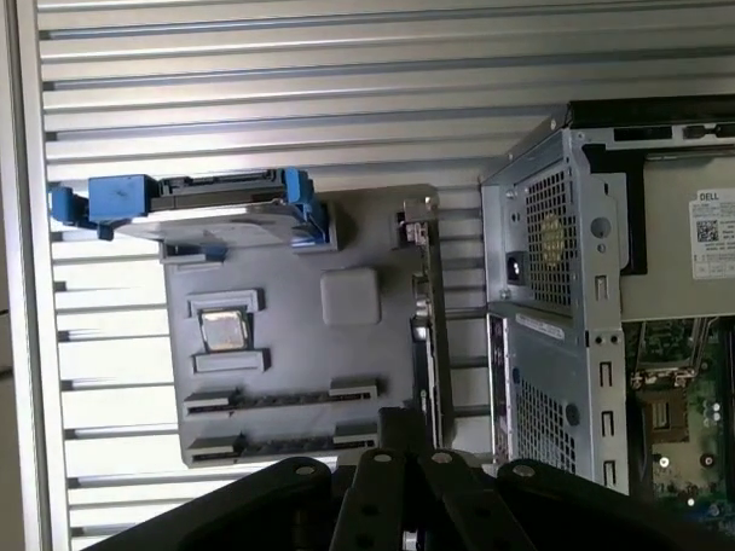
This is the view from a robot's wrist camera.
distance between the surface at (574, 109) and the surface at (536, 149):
46 mm
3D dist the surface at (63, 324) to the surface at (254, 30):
278 mm
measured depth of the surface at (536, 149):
253 mm
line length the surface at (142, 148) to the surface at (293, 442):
261 mm
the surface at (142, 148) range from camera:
376 mm
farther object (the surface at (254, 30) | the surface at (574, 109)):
the surface at (254, 30)
